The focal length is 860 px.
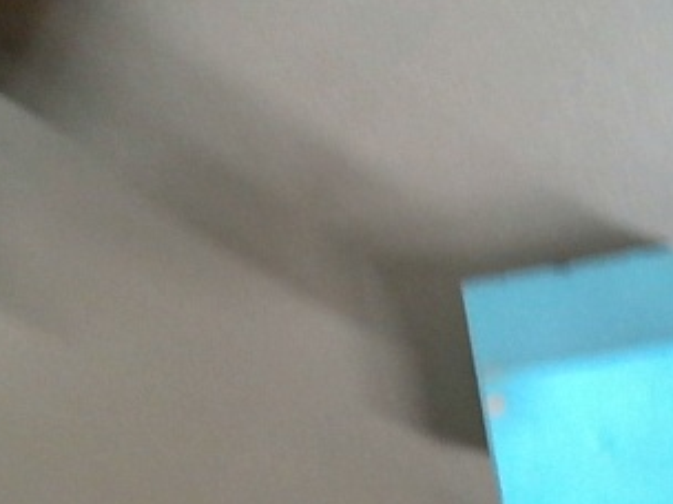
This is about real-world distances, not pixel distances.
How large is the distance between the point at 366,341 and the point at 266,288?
3.3cm

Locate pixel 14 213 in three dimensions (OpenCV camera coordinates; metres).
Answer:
(-0.089, -0.011, 0.247)

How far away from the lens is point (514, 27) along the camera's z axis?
22.1cm

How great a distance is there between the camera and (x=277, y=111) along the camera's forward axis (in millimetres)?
233

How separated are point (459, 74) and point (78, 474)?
0.557 feet

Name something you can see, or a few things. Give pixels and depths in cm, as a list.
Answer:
- blue block [620, 414]: 18.2 cm

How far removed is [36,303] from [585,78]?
0.167 metres

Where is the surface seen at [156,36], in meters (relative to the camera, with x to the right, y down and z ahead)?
(-0.046, -0.056, 0.229)

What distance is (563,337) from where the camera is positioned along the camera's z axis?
0.197 meters

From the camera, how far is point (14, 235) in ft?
0.819

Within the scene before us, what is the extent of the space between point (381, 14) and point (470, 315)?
3.19 inches

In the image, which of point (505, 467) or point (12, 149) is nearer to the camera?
point (505, 467)

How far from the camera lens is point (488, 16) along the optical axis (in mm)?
221

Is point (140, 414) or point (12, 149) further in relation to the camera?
point (140, 414)

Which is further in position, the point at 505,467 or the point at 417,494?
the point at 417,494

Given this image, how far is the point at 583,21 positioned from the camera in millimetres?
219

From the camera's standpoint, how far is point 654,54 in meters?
0.220

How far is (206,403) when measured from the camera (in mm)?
262
